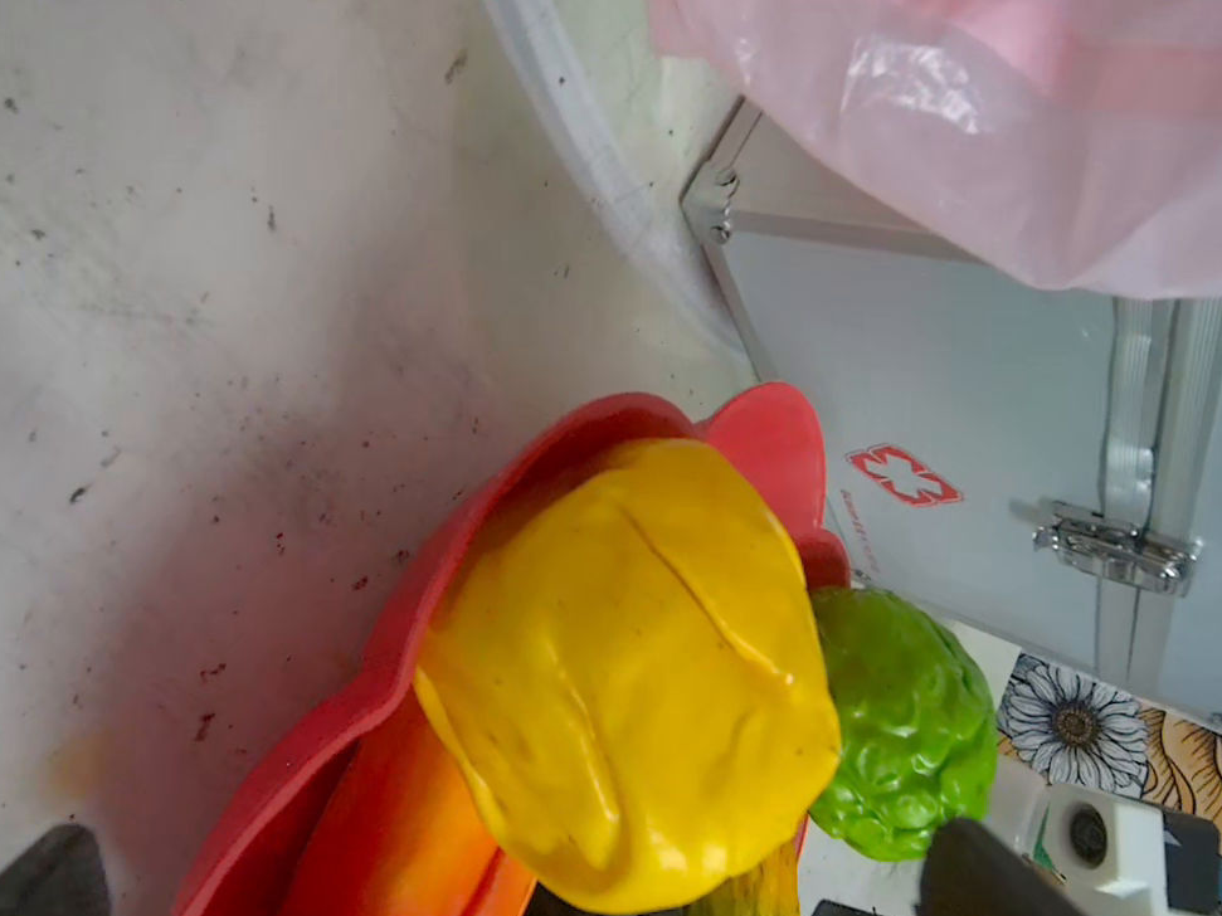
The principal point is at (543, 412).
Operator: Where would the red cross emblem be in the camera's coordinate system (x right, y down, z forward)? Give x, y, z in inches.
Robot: (5.2, 1.0, 11.5)
